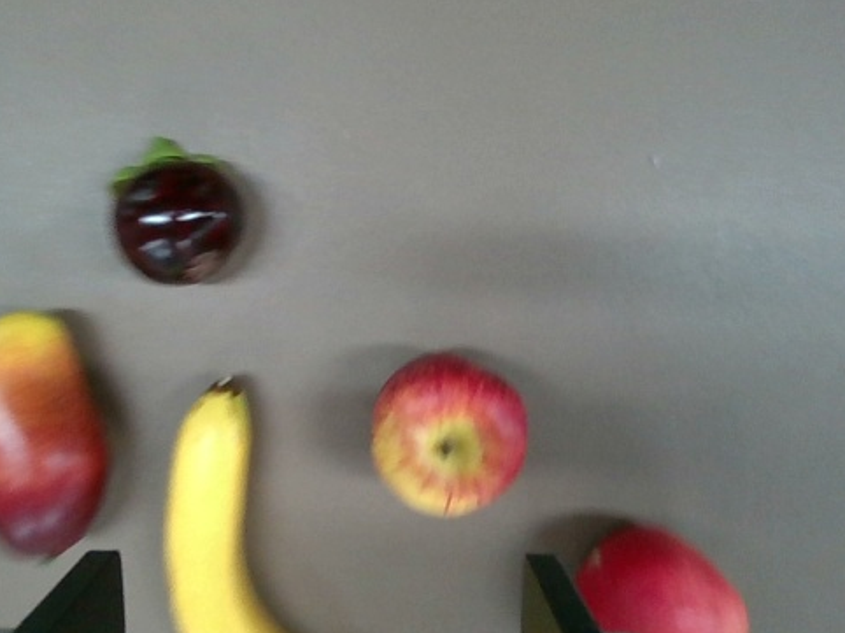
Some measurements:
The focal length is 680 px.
How far must the end effector move forward until its tips are level with the apple seen at (449,435), in millimetres? Roughly is fine. -> 137 millimetres
How far must the end effector move forward until its tips are level with the banana seen at (221,553), in millimetres? Roughly is fine. -> 171 millimetres
Is the banana seen at (221,553) to the gripper's left or to its right? -> Left
